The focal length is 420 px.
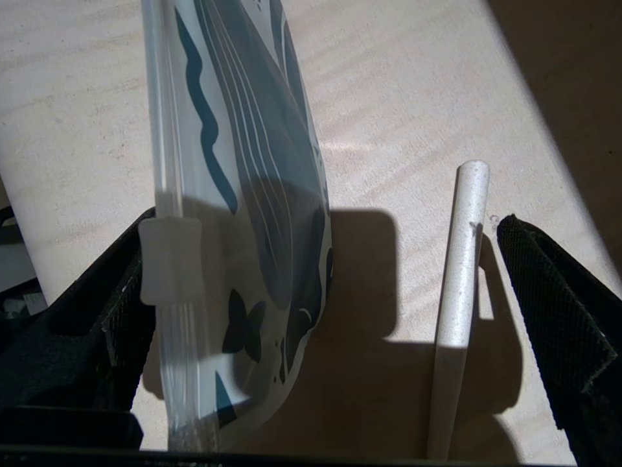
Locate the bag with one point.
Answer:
(252, 162)

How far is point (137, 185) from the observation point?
156 millimetres

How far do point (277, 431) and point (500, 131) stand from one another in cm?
13.8

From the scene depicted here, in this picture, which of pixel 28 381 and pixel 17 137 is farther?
pixel 17 137

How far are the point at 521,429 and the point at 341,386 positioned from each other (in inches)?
2.56

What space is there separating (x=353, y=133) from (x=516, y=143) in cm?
6.2

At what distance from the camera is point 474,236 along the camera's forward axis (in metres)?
0.153

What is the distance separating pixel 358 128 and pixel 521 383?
0.110m

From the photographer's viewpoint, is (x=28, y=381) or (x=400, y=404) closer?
(x=28, y=381)

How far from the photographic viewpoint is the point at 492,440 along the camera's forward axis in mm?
147

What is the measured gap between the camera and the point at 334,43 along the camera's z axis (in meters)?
0.162

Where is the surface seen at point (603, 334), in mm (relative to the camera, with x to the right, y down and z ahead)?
(53, 18, 74)

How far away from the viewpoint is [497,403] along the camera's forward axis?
5.83 inches

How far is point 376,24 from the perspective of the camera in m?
0.162

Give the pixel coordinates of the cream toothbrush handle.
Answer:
(463, 259)

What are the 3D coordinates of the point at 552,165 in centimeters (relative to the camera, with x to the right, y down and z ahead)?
(9.1, -2.5, 15.6)

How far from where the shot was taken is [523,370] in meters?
0.149

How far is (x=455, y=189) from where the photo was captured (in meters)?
0.155
